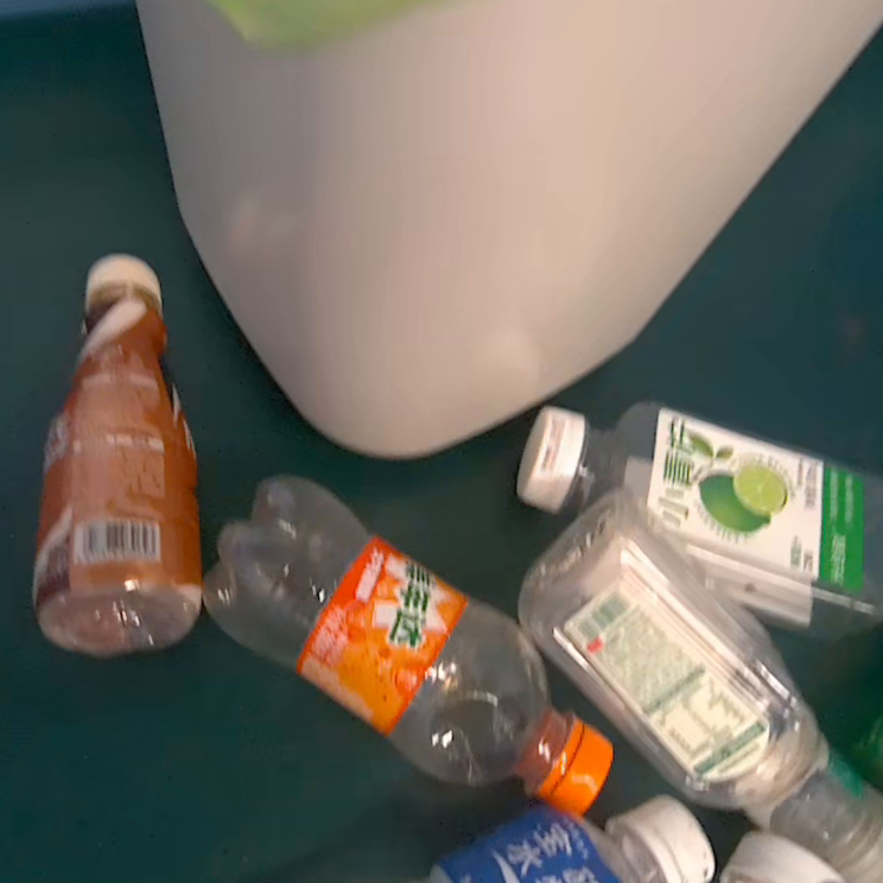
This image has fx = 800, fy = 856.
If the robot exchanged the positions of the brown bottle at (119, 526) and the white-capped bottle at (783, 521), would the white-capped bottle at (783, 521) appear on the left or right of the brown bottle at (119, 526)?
left

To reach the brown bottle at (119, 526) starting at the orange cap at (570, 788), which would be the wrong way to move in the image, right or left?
right

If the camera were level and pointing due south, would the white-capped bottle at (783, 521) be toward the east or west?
west

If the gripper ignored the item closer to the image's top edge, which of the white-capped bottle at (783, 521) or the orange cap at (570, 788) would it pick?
the orange cap

